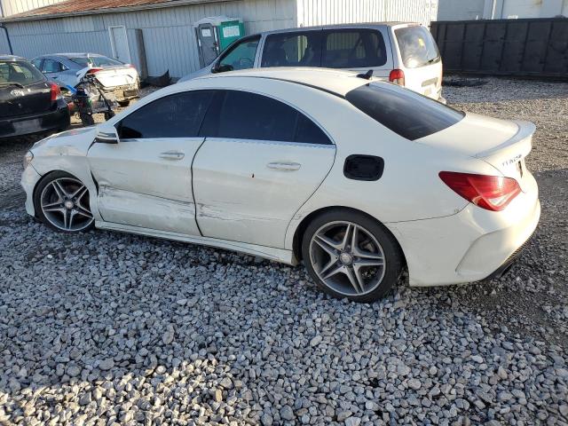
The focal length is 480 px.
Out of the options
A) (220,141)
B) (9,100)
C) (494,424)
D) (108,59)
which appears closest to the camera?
(494,424)

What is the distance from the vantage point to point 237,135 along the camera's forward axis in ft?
12.1

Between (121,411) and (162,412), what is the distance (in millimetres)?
234

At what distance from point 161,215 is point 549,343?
3023 mm

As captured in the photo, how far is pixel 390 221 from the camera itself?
10.1 ft

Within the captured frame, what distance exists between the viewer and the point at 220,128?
3791 mm

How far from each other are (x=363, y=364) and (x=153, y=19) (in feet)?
55.8

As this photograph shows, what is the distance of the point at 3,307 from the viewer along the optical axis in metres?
3.60

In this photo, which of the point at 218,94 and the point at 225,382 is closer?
the point at 225,382

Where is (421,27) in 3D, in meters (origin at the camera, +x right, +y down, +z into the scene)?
(2.18, -2.96, 7.58)

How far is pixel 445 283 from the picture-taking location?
3127 mm

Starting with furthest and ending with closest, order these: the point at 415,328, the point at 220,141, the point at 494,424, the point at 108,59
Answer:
the point at 108,59, the point at 220,141, the point at 415,328, the point at 494,424

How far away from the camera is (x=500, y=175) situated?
9.66 feet

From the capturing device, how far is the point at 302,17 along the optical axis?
13461mm

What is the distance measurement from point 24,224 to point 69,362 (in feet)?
8.86

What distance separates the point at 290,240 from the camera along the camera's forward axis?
354cm

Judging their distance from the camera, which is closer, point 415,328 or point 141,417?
point 141,417

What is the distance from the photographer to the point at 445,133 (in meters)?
3.30

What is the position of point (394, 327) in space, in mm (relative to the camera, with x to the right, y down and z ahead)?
(739, 768, 3184)

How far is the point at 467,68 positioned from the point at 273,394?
49.3ft

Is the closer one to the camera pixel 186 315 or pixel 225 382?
pixel 225 382

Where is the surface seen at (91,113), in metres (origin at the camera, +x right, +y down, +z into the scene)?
(-3.70, -1.92, 9.16)

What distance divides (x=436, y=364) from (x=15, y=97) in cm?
776
